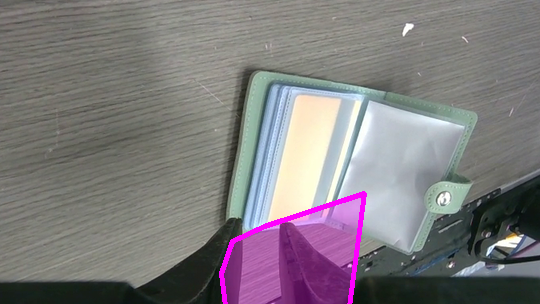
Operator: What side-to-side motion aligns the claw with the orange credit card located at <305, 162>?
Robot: 28 millimetres to the right.
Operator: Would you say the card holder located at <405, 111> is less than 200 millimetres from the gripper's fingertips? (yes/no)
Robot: Yes.
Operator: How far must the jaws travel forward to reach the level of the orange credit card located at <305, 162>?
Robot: 68 millimetres.
